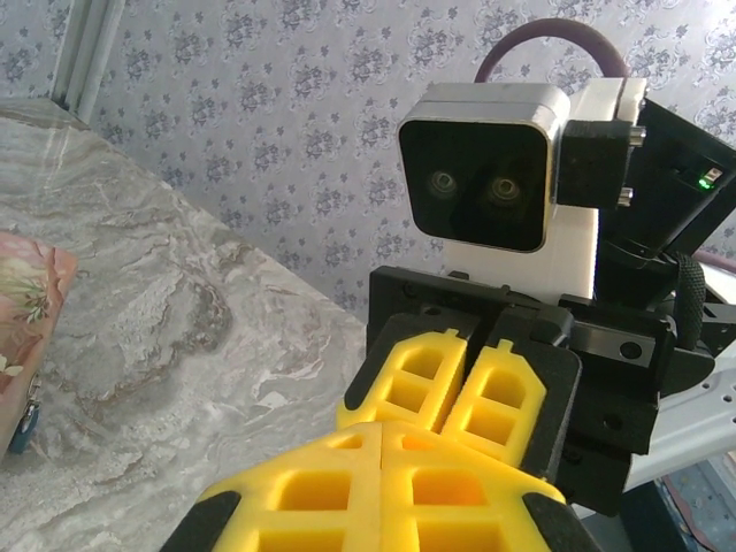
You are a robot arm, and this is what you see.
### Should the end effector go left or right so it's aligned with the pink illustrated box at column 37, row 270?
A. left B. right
A. left

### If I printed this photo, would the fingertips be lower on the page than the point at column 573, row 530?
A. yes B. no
B. no

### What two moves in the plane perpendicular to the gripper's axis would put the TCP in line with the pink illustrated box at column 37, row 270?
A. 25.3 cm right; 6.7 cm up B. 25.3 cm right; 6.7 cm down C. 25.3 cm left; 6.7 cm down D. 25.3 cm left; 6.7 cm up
C. 25.3 cm left; 6.7 cm down

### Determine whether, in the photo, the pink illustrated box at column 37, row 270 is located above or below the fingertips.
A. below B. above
B. above

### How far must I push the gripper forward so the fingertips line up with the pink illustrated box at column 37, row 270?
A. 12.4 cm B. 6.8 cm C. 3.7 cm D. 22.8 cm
D. 22.8 cm

